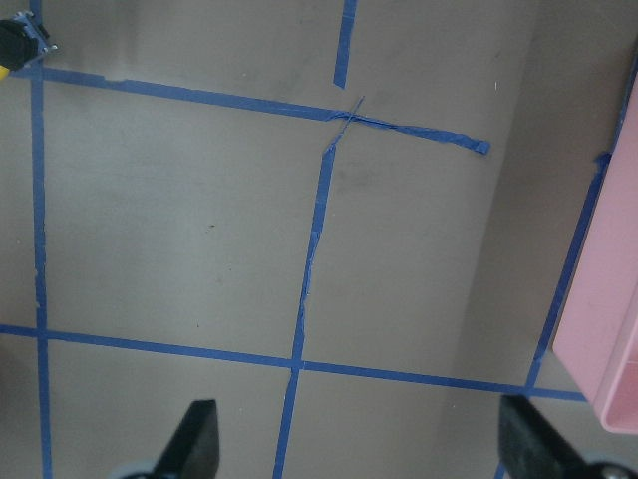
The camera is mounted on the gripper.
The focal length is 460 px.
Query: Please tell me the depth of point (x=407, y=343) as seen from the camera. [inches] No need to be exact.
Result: About 18 inches.
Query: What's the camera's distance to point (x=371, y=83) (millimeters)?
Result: 377 millimeters.
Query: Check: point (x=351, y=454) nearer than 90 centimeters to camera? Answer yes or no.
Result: Yes.
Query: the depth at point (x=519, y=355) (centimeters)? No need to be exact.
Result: About 45 centimeters.
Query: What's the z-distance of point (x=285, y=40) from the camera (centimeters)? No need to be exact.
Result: It's about 37 centimeters away.
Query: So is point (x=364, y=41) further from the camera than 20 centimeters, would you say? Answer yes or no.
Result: Yes.
